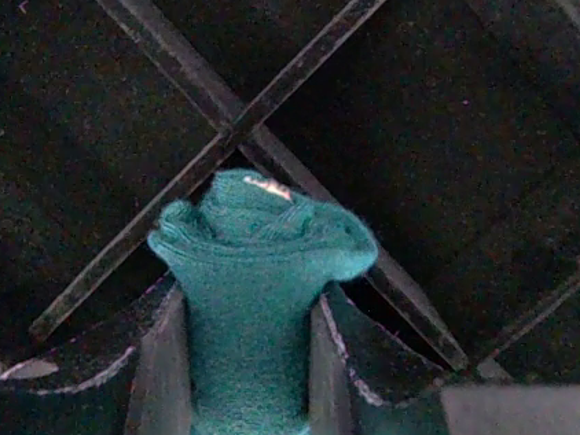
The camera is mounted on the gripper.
[request] Which object, the spot at pixel (345, 65) or the spot at pixel (554, 29), has more distance to the camera? Tell me briefly.
[reply] The spot at pixel (345, 65).
[request] How far from the camera would you say the spot at pixel (425, 144) is? Tell me briefly.
[reply] The depth is 0.178 meters.
[request] I need to know: is the spot at pixel (510, 19) over 0.2 meters from the camera? Yes or no?
[reply] no
